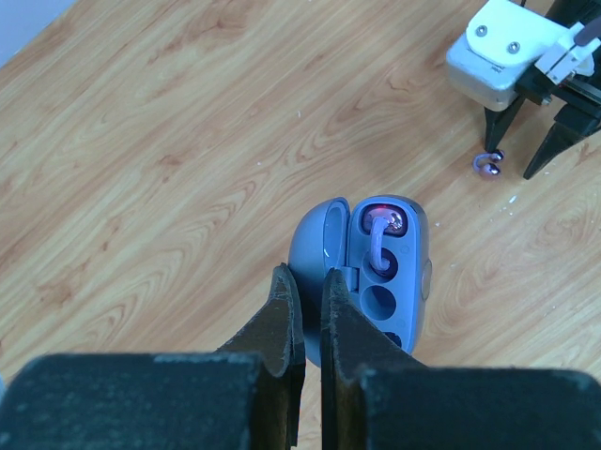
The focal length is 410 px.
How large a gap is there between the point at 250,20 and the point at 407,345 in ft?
1.341

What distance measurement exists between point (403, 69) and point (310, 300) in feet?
1.144

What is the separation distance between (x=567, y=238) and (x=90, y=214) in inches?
18.65

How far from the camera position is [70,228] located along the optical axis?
45.1 centimetres

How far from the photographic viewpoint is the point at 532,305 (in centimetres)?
34.3

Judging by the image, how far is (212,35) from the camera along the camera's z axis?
445 millimetres

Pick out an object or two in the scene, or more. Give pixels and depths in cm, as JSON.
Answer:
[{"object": "blue-grey charging case", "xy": [401, 281], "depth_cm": 13.7}]

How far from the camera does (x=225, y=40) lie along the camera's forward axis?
1.447ft

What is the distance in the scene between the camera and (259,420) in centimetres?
3.8

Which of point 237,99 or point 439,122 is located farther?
point 237,99

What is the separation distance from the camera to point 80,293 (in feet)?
1.435

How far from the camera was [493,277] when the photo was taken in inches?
13.90

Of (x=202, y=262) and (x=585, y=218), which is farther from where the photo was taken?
(x=202, y=262)

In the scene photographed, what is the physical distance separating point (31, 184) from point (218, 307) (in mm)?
265

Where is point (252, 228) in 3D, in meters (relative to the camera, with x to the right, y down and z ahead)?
(-0.048, 0.003, 0.407)

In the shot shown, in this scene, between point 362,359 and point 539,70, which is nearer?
point 362,359

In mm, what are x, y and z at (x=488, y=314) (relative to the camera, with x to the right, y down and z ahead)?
(167, 79, 350)

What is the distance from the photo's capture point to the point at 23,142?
0.479 metres
